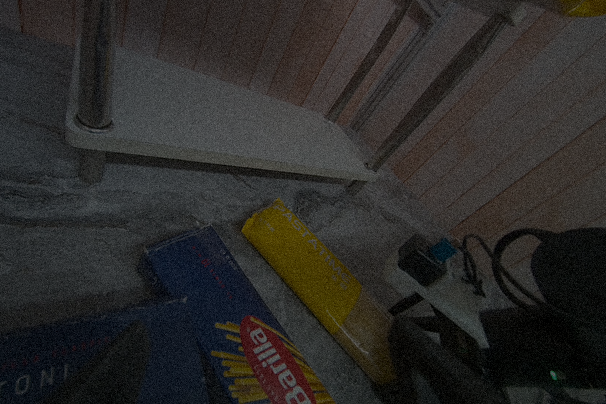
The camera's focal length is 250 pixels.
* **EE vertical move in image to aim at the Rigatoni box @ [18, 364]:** Down
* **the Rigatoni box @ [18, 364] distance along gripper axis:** 0.6 cm
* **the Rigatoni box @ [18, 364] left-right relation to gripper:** Left
